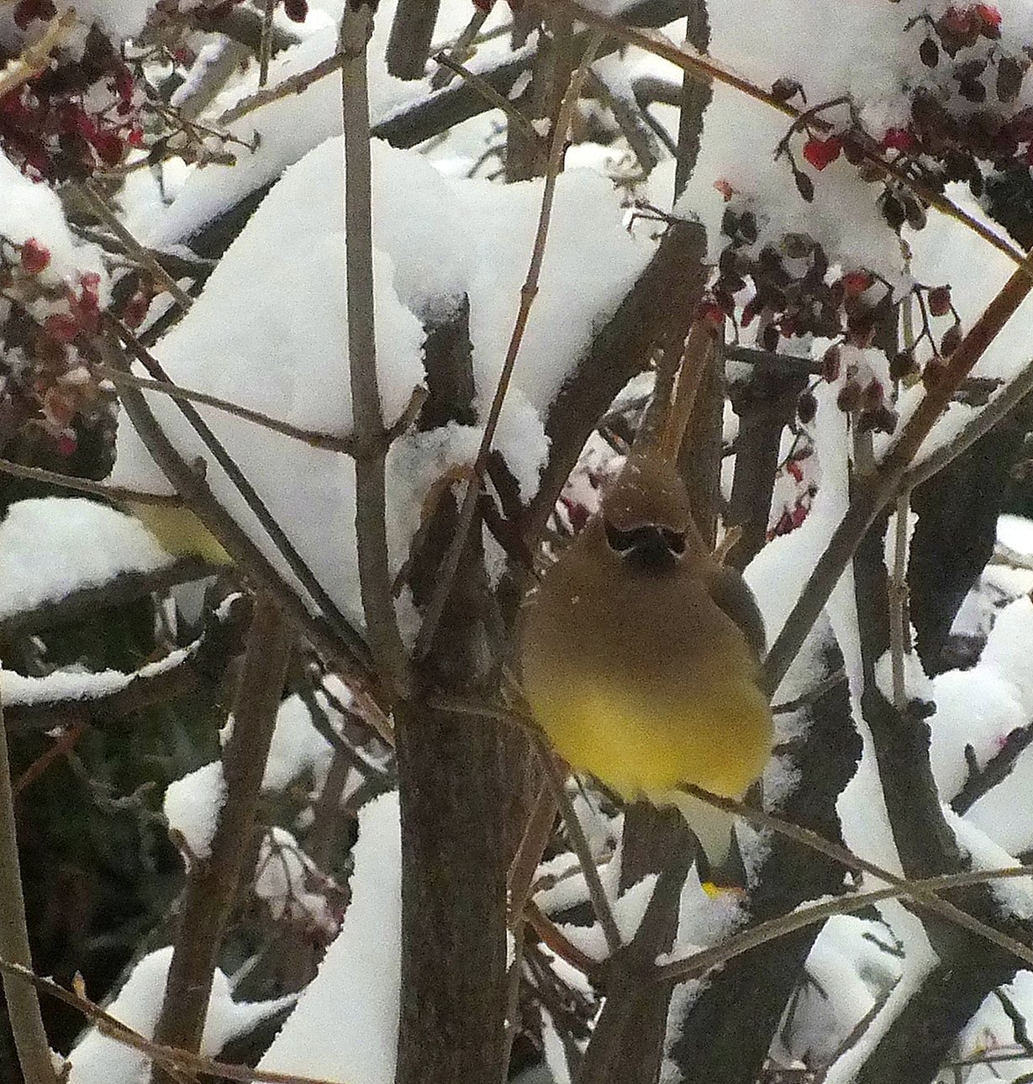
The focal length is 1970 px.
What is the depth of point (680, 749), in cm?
63.0
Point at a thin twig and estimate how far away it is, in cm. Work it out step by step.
Pixel: (509, 354)
Edges: (418, 657), (596, 33)
Span in pixels = √((596 - 418)² + (657 - 33)²) = 649 px
Actual span ≈ 16.7 cm
Distance from the camera = focal length × actual span / span in pixels = 1970 × 16.7 / 649 = 50.7 cm
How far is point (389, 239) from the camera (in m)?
0.579
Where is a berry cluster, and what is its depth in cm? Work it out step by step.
Pixel: (824, 308)
Edges: (722, 249), (935, 377)
Span in pixels = √((935 - 722)² + (377 - 249)²) = 249 px
Actual span ≈ 6.6 cm
Distance from the camera = focal length × actual span / span in pixels = 1970 × 6.6 / 249 = 52.2 cm
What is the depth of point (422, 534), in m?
0.539
